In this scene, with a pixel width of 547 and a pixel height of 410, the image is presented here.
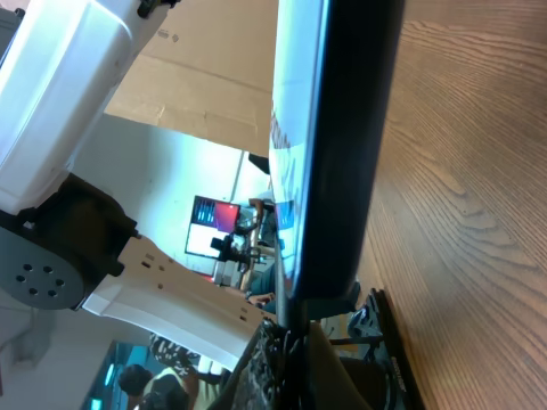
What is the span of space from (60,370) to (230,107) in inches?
159.00

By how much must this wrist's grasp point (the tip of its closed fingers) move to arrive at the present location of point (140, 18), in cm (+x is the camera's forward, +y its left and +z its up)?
(13.1, 8.6, 14.6)

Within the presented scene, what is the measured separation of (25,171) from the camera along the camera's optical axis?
262mm

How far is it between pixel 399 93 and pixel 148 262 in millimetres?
531

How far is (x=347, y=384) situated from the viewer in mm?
60

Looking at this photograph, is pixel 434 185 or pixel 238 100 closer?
pixel 434 185

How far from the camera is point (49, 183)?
0.925 ft

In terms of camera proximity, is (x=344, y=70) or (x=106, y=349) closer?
(x=344, y=70)

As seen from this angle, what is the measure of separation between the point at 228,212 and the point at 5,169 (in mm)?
2283

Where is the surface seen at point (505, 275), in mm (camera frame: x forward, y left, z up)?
(315, -207, -63)

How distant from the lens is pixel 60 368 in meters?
3.793

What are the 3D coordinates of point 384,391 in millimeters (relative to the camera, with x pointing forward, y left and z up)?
(409, -126, -210)

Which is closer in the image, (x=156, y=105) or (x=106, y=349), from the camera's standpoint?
(x=156, y=105)

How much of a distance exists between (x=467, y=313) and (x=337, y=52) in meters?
0.376

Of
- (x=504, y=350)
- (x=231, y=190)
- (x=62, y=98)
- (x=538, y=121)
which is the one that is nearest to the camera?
(x=62, y=98)

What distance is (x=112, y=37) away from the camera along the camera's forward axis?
0.736 ft

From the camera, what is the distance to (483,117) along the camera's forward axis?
1.308 feet

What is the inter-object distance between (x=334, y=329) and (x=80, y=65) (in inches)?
21.57

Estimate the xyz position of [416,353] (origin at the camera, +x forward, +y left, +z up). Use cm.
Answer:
(41.8, -16.6, -17.3)

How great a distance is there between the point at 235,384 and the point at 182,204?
3875 millimetres

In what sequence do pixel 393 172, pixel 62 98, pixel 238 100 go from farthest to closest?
pixel 238 100, pixel 393 172, pixel 62 98

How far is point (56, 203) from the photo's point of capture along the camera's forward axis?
0.304 m

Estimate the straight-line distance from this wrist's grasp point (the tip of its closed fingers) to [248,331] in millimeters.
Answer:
281

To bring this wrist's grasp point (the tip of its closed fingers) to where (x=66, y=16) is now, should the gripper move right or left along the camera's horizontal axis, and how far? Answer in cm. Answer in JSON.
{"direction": "left", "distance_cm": 12.5}

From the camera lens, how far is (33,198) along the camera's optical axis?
0.277 m

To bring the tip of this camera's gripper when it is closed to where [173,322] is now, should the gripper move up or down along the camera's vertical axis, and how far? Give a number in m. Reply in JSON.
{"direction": "down", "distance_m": 0.072}

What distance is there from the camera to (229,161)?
3682 mm
